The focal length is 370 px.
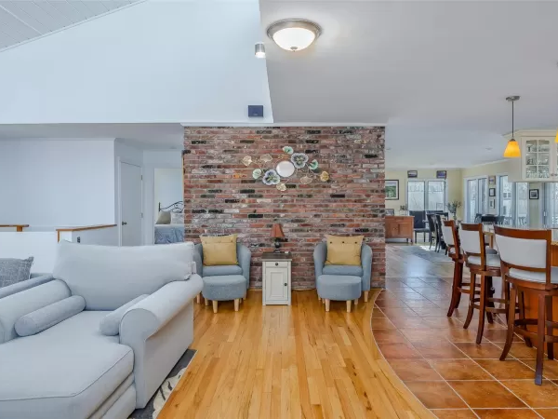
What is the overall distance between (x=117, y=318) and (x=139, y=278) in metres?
0.63

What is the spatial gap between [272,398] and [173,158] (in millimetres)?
6273

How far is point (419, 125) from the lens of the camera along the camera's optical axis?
17.9 feet

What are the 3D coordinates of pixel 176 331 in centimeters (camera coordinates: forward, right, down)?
(281, -78, 93)

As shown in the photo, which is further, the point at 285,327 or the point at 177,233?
the point at 177,233

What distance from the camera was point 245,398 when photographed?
2.41 metres

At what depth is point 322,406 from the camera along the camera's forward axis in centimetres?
230

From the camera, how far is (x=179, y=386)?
8.45ft

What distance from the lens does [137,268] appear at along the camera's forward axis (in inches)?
115

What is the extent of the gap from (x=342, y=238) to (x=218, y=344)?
2.21 m

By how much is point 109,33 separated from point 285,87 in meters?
2.86

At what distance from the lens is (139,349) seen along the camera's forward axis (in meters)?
2.22

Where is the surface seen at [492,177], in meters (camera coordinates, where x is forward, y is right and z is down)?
(10.13, 6.01, -0.90)

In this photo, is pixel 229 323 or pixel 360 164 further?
pixel 360 164

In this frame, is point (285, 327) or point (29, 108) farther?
point (29, 108)

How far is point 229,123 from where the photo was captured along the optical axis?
17.1 feet

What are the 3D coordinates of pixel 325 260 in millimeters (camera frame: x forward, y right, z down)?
(4869, 616, 675)

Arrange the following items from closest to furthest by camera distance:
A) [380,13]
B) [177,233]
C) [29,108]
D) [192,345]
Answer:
[380,13], [192,345], [29,108], [177,233]

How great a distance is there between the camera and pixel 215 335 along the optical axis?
3562 mm

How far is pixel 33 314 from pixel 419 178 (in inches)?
471

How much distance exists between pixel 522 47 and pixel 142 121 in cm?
452

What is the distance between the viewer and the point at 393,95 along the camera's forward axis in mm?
3892

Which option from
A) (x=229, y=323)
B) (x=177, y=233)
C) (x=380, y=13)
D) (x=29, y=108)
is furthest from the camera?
(x=177, y=233)
